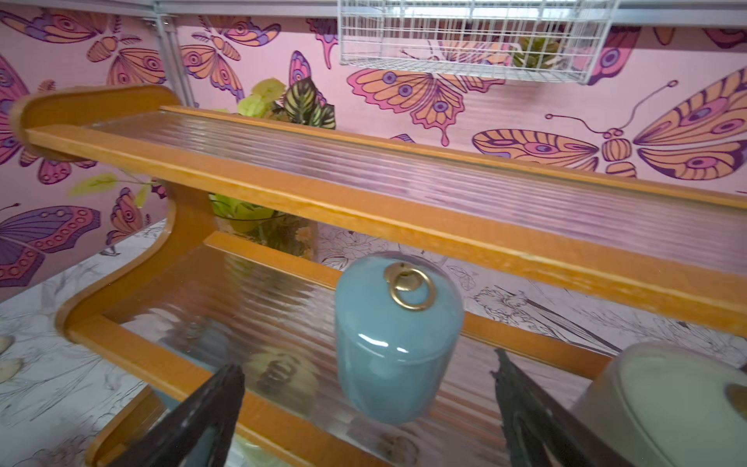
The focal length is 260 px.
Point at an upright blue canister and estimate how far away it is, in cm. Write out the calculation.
Location: (398, 343)
Edges: (335, 318), (451, 357)
Span in the image = sqrt((451 - 335)^2 + (357 - 318)^2) = 122 px
Actual span ≈ 6.7 cm
Distance = focal length * actual span / span in the image = 260 * 6.7 / 122 = 14.3 cm
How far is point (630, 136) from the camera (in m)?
0.398
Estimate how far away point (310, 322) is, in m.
0.236
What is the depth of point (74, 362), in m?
0.347
